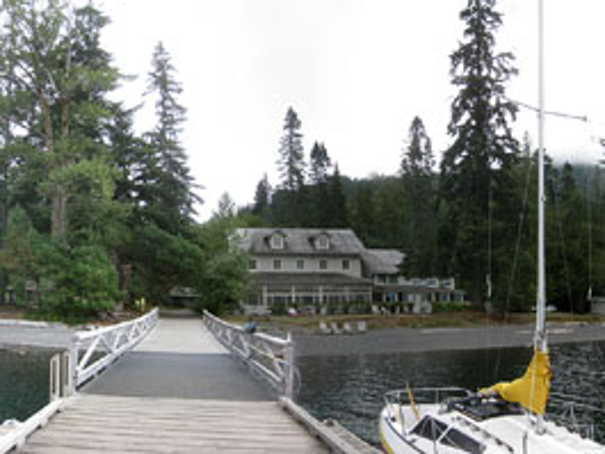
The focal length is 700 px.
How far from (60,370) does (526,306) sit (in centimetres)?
5065

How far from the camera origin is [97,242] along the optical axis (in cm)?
3289

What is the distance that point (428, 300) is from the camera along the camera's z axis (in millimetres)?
64394

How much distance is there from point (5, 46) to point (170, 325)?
53.0ft

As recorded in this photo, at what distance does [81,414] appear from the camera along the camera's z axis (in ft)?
27.9

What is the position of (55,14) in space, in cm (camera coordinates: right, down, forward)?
(-1213, -1048, 3303)

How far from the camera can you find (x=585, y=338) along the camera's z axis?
44260mm

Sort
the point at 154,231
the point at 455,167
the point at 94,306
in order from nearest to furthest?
the point at 94,306
the point at 154,231
the point at 455,167

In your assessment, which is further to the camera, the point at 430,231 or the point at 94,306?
the point at 430,231

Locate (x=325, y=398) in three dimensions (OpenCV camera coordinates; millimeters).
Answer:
(553, 4967, 20840)

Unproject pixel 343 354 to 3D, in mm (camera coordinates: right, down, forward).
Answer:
(1646, 5680, 32071)

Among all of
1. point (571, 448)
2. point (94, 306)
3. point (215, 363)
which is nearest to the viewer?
point (571, 448)

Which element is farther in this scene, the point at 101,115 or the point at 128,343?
the point at 101,115

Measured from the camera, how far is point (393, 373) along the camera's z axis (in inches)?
1042

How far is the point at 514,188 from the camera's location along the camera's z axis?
52820 millimetres

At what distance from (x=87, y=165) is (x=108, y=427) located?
24.7 meters

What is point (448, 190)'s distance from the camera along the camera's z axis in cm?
4941

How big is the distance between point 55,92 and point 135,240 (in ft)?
30.0

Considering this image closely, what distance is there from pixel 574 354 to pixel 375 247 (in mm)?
43140

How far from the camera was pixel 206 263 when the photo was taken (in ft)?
135

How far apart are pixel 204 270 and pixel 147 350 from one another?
22.9 m

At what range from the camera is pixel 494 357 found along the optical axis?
108 ft

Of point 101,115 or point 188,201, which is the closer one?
point 101,115
